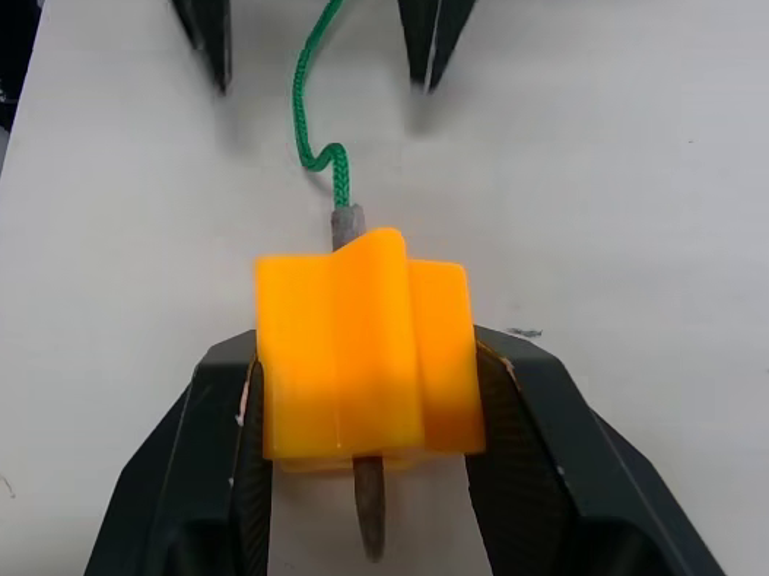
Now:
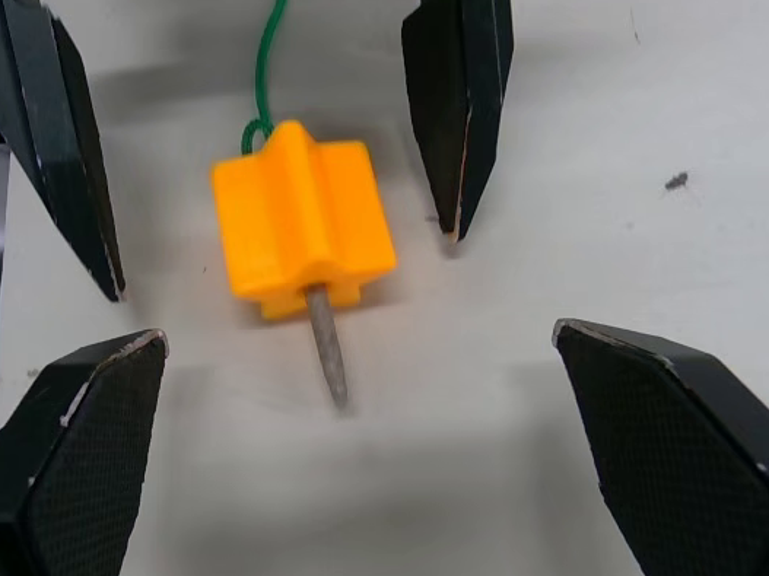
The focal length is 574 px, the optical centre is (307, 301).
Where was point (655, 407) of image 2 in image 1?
on the gripper
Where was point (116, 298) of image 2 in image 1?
moved
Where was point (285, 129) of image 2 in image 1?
moved
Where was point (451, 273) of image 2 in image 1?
hidden
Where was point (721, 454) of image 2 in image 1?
on the gripper
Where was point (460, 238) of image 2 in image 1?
moved
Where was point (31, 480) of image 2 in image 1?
on the gripper
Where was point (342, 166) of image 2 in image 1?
moved
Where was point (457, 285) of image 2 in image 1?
hidden
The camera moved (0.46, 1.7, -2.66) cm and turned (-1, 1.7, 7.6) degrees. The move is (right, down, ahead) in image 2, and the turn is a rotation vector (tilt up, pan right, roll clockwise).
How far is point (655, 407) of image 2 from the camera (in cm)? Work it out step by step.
Match in image 1: it moves with the camera, so can't triangulate
Depth by eye ~ 7.4 cm
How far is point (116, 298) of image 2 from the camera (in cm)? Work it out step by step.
Match in image 1: it moved, so can't triangulate
Depth by eye ~ 11.6 cm
